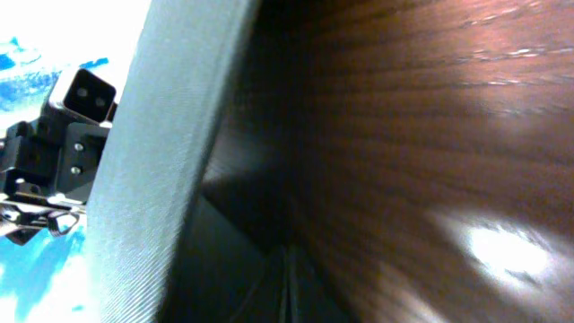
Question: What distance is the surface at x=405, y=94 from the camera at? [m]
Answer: Around 0.068 meters.

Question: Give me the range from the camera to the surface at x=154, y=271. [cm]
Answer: Close to 6.4 centimeters.

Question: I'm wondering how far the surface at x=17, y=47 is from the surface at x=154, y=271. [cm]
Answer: approx 114.0 centimeters

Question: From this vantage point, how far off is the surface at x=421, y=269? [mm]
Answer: Around 74 millimeters.

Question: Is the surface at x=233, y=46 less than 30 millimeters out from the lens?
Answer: No.

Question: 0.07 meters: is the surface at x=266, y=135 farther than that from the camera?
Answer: Yes.

